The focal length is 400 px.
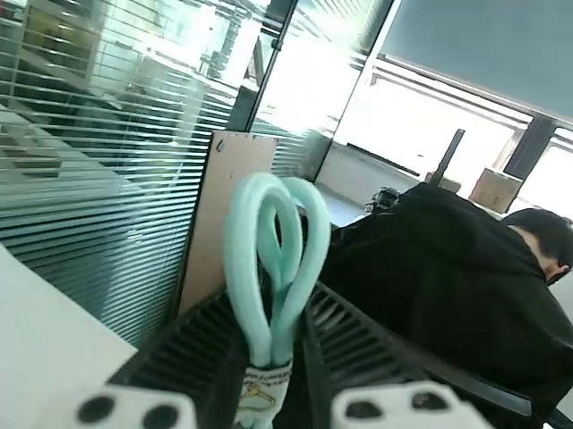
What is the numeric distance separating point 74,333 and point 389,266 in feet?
1.800

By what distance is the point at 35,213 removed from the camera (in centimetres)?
86.6

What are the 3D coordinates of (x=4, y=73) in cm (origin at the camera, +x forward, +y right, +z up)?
(72.1, -52.2, 25.3)

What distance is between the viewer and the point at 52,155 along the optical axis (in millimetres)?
847

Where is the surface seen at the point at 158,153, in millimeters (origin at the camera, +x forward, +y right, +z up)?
(1087, -368, 165)

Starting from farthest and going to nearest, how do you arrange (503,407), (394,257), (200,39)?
(200,39) > (394,257) > (503,407)

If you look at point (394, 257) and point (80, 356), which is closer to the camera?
point (80, 356)

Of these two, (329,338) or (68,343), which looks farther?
(68,343)

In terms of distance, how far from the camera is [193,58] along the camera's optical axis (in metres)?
1.069

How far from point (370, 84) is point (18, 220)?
179.8 centimetres

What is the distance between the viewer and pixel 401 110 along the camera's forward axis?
6.977 feet

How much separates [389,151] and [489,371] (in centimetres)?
159.7

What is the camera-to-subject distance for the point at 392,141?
2.164 metres

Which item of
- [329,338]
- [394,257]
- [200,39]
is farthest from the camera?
[200,39]

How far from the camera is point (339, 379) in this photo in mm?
86

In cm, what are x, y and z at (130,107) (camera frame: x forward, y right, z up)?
(96.6, -39.2, 25.5)

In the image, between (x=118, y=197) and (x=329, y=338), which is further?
(x=118, y=197)

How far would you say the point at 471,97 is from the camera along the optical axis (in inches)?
77.79

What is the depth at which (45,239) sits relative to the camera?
91.1 centimetres

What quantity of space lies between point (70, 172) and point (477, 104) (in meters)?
1.829

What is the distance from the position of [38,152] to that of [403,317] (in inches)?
31.16

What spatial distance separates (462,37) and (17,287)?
1963mm

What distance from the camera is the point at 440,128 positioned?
207.1 centimetres
